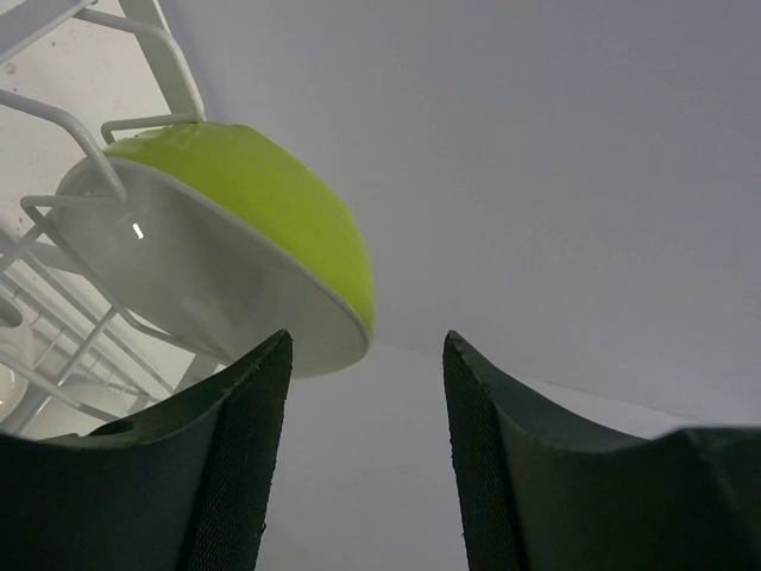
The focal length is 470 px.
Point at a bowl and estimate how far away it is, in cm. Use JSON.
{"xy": [291, 267], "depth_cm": 12.2}
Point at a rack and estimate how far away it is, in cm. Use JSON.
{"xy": [96, 362], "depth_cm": 46.2}
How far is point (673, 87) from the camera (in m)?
0.37
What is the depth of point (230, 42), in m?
0.46
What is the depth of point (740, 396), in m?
0.73
